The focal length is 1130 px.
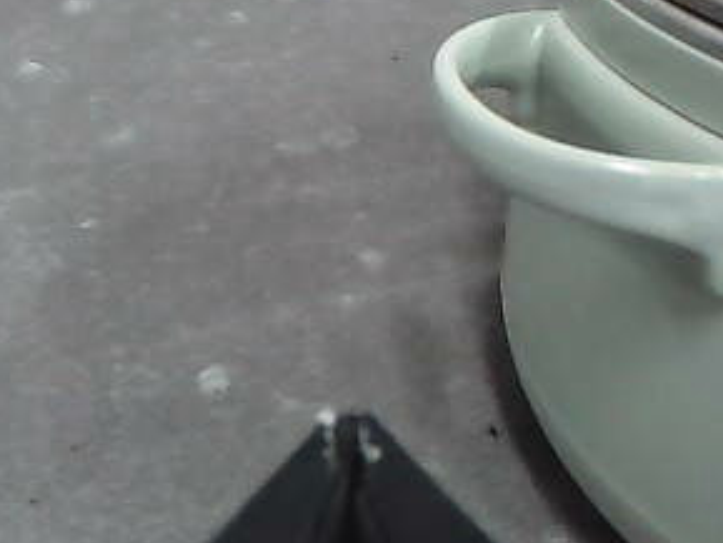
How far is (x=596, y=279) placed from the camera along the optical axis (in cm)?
20.7

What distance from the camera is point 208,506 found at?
0.283 meters

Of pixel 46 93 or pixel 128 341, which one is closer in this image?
pixel 128 341

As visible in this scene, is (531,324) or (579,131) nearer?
(579,131)

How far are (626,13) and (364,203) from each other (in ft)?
0.720

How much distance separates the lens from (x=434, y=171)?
1.370 feet

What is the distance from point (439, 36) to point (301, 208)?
159mm

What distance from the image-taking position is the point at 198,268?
0.367 metres

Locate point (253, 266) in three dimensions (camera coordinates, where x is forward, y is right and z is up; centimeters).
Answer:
(36.8, -3.5, 0.2)

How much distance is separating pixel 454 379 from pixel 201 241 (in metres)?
0.107

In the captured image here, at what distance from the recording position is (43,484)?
289 mm

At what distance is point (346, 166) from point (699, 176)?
0.267 m

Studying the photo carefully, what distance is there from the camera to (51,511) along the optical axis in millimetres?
282

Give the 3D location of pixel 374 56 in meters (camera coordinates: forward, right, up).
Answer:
(0.500, 0.006, 0.096)

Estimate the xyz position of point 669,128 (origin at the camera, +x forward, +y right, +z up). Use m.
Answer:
(0.171, 0.046, 0.022)

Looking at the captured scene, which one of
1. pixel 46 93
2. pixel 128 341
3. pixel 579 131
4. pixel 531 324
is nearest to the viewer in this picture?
pixel 579 131

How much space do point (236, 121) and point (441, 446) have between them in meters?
0.198

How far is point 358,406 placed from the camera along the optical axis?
0.313 meters

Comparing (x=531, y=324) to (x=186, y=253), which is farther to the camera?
(x=186, y=253)

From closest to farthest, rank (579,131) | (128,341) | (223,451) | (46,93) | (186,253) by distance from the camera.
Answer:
(579,131), (223,451), (128,341), (186,253), (46,93)

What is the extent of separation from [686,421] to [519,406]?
120mm

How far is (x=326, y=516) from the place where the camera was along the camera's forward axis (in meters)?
0.104

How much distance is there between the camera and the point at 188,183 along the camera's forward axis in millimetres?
411
